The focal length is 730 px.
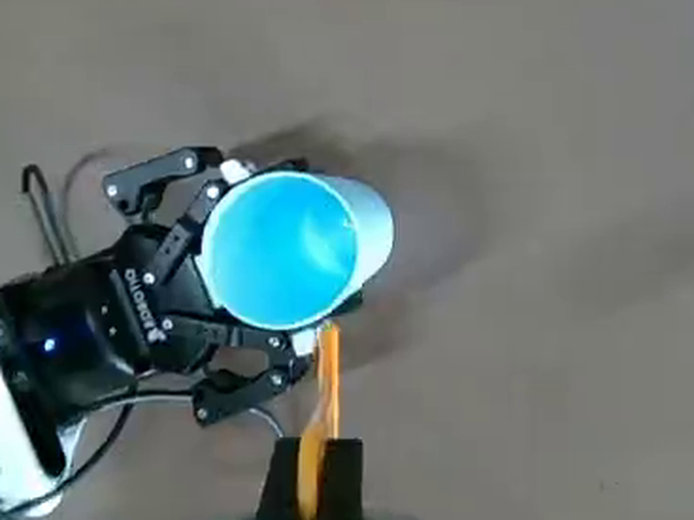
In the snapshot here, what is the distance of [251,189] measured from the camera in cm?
33.1

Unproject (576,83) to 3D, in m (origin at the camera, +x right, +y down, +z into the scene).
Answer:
(0.112, -0.086, 0.348)

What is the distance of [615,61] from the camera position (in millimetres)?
339

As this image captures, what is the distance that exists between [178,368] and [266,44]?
18.3 cm

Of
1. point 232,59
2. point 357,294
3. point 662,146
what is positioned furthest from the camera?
point 232,59

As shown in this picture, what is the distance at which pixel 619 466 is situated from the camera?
0.38 m

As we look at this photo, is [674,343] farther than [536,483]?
No

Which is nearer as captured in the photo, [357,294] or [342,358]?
[357,294]

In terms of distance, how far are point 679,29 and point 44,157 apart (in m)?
0.39

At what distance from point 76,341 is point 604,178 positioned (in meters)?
0.27

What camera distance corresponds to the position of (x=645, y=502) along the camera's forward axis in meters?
0.38

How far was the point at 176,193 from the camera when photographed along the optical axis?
448 millimetres

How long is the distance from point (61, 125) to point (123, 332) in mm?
175

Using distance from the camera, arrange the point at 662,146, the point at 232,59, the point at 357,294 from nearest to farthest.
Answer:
the point at 662,146 < the point at 357,294 < the point at 232,59

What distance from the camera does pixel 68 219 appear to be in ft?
1.59

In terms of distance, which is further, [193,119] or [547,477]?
[193,119]

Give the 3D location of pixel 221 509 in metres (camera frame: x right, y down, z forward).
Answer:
(-0.081, 0.162, 0.488)

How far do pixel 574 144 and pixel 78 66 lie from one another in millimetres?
307

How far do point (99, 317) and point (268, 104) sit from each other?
0.485 ft

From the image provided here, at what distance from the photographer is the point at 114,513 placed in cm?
52.5

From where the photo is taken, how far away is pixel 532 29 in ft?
1.15

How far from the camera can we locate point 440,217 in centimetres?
38.9

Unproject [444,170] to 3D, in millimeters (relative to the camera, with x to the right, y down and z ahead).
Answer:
(51, -48, 382)
